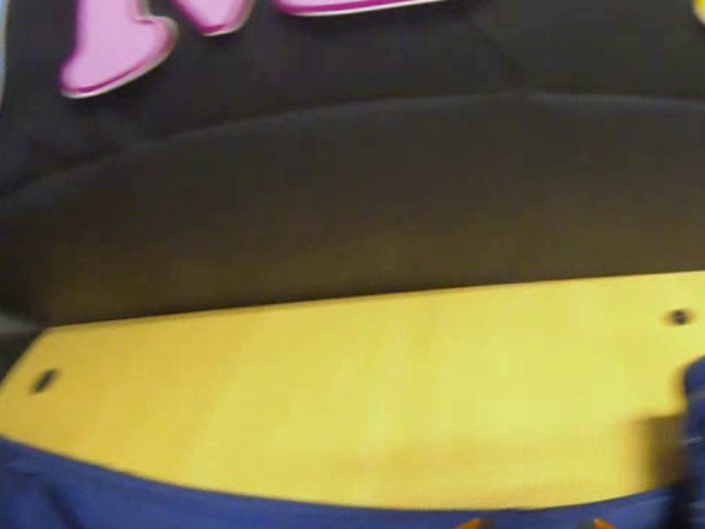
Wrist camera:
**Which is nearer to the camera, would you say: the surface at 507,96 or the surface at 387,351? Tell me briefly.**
The surface at 507,96 is closer to the camera.

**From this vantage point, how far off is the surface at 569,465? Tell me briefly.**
Roughly 10.5 in from the viewpoint.

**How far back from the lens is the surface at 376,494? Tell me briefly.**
I'd say 11.8 in.

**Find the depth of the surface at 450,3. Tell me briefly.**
About 11.8 in from the camera.

